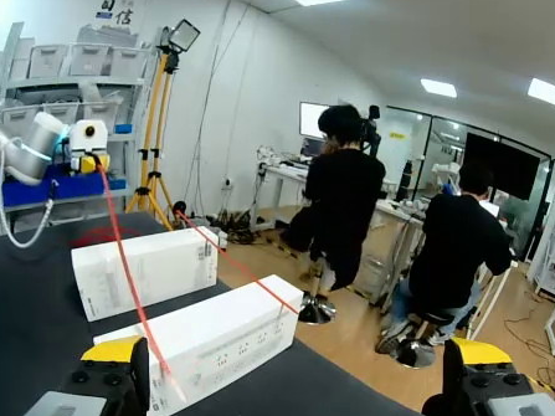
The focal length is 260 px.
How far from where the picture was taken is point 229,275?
6.519 feet

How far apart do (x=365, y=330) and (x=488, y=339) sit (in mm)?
1155

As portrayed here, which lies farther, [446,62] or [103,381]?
[446,62]

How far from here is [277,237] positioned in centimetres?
280.2

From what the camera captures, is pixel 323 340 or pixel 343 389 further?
pixel 323 340

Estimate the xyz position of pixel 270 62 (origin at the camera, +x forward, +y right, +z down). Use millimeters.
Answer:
(2965, -123, -1847)

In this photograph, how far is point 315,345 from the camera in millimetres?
1345

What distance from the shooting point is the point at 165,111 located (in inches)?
89.00

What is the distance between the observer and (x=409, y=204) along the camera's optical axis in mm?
1665

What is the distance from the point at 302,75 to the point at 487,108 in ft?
11.137

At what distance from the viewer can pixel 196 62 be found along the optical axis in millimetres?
2306

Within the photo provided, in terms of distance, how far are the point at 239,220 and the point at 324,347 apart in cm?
186.1

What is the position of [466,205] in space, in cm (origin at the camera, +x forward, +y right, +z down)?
(104.6, 92.1, -3.1)

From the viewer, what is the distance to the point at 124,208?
2153mm

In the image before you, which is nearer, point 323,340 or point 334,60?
point 323,340

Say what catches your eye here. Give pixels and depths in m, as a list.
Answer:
- boxes (211, 343): 0.248 m

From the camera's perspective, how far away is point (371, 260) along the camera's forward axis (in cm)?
241.8

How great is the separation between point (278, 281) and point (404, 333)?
1.316 meters
